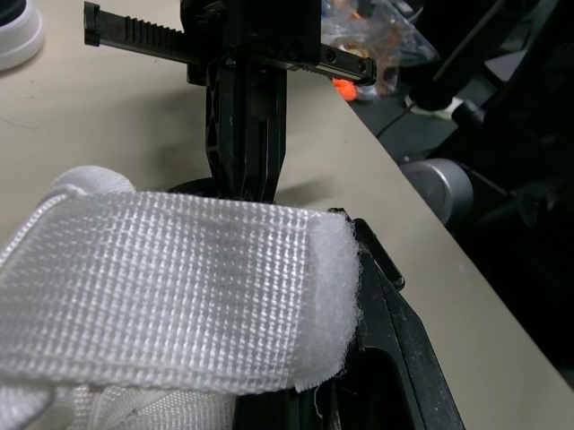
| closest to lens, pixel (326, 133) or the white strap at (180, 286) | the white strap at (180, 286) |
| closest to lens, pixel (14, 113) or pixel (300, 366) | pixel (300, 366) |
| closest to lens, pixel (242, 18) or pixel (253, 210) | pixel (253, 210) |
| closest to lens, pixel (247, 98) or pixel (184, 225) | pixel (184, 225) |
| point-to-point distance the white strap at (180, 286)–pixel (14, 113) | 205 mm |
